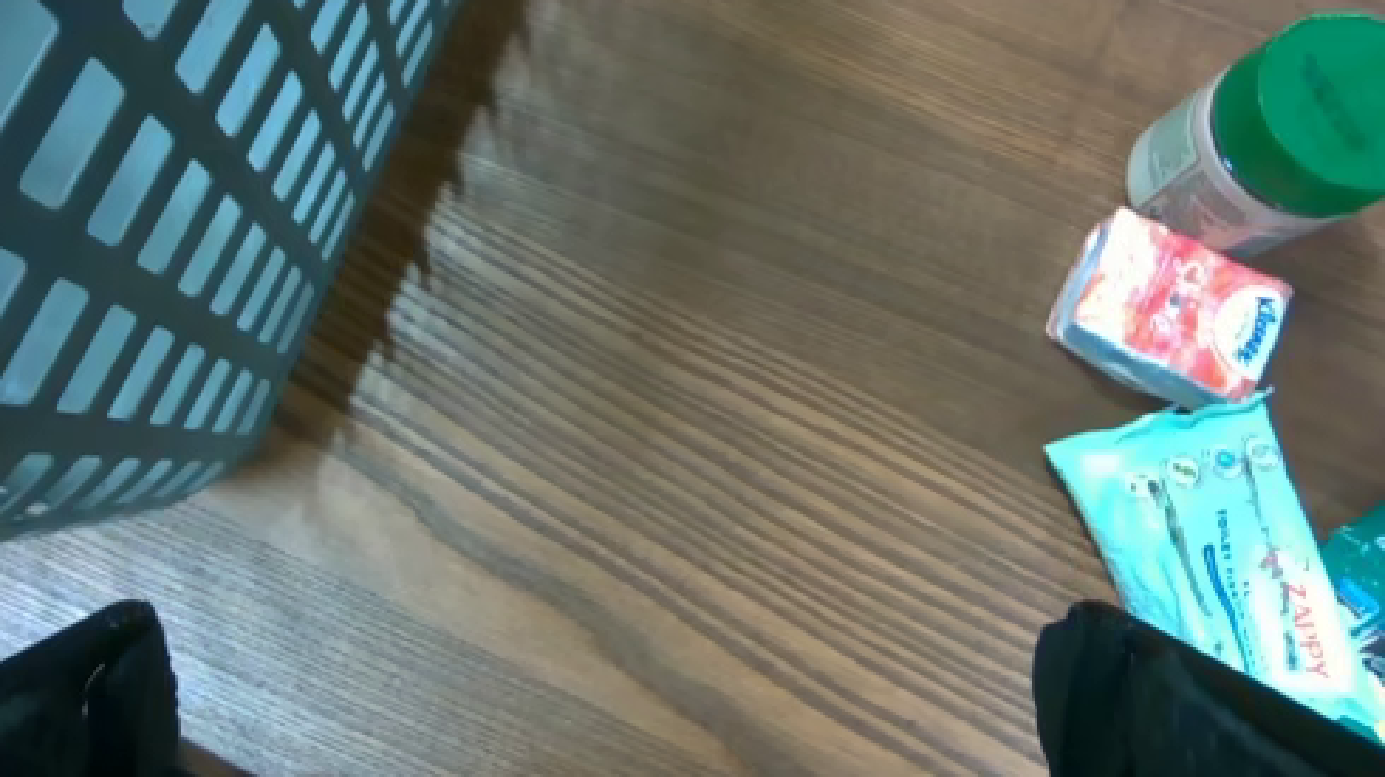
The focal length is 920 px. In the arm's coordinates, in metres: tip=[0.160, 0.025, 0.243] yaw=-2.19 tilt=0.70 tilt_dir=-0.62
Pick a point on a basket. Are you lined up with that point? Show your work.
Basket: at (139, 187)
Spot straight below the gripper: (610, 583)
Gap right in the picture ≈ -0.098 m
Gap up in the picture ≈ 0.082 m
Picture right, in the arm's axes = (cos(yaw), sin(yaw)) = (cos(-2.19), sin(-2.19)) = (-0.580, -0.814)
Picture up, in the arm's axes = (-sin(yaw), cos(yaw)) = (0.814, -0.580)
Move = gap right · picture right + gap up · picture up = -0.098 · (-0.580, -0.814) + 0.082 · (0.814, -0.580) = (0.124, 0.032) m
New position = tip + move = (0.160, 0.025) + (0.124, 0.032) = (0.284, 0.057) m
Distance to move = √(0.124² + 0.032²) = 0.128 m
Lined up (within 0.02 m)? 0.128 ≥ 0.02, so no
